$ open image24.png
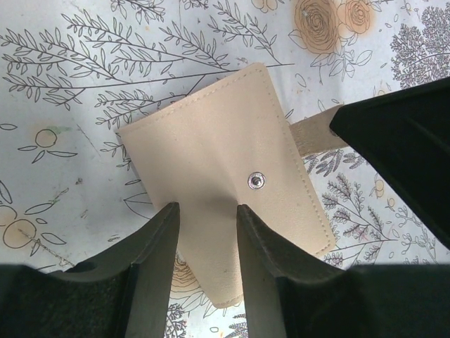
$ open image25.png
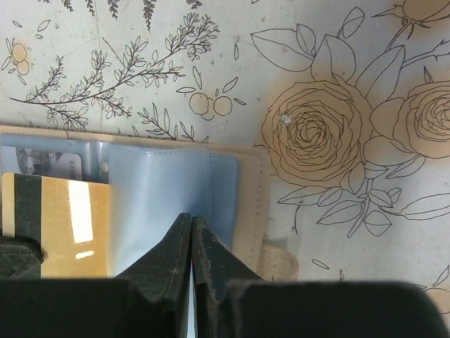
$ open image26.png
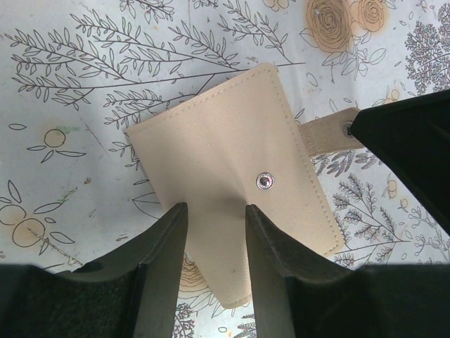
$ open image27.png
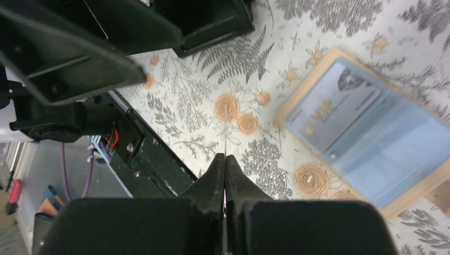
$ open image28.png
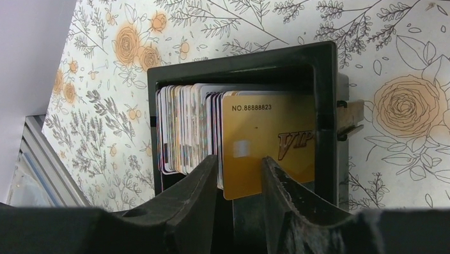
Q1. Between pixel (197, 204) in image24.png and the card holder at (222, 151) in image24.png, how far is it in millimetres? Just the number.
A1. 29

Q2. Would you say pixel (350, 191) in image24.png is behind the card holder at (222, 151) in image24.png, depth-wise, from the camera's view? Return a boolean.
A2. True

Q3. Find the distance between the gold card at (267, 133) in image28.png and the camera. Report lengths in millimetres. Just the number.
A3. 147

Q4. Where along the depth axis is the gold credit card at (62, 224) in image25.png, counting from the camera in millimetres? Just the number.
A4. 158

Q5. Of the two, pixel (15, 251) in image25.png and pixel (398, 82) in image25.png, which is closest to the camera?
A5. pixel (398, 82) in image25.png

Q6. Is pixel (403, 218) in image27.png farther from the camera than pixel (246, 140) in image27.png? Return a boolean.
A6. False

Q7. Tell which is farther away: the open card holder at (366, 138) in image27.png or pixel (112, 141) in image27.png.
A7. pixel (112, 141) in image27.png

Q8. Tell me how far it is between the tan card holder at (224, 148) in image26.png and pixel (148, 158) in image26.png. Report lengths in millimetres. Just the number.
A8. 36

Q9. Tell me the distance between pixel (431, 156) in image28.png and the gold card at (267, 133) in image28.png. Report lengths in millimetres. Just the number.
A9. 104

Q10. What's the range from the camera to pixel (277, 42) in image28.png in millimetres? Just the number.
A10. 209

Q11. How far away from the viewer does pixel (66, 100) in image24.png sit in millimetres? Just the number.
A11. 132

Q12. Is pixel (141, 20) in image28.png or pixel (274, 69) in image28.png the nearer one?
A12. pixel (274, 69) in image28.png

